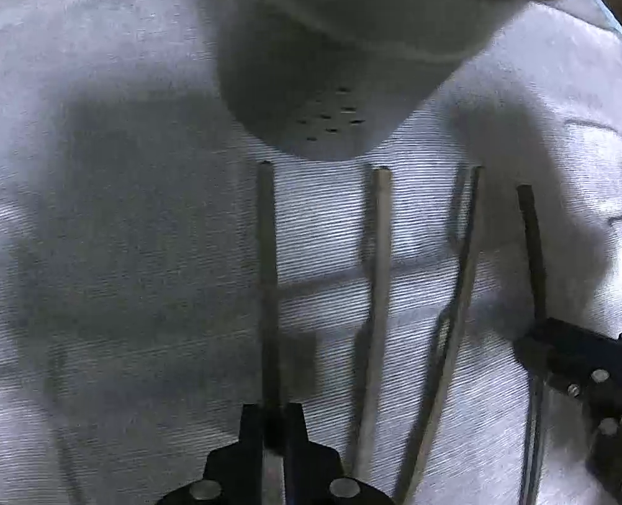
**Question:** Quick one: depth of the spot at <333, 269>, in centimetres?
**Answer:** ~14.1 centimetres.

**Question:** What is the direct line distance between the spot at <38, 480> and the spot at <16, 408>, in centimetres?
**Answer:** ~3.0 centimetres.

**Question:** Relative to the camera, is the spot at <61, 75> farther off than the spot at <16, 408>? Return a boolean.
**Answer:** True

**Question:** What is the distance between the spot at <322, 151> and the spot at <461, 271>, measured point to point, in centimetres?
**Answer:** ~7.6 centimetres.

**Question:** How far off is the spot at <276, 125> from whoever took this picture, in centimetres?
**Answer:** ~12.4 centimetres.

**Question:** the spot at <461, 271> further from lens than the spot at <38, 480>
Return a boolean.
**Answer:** True

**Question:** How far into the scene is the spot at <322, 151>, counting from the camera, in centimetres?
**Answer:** ~13.7 centimetres.

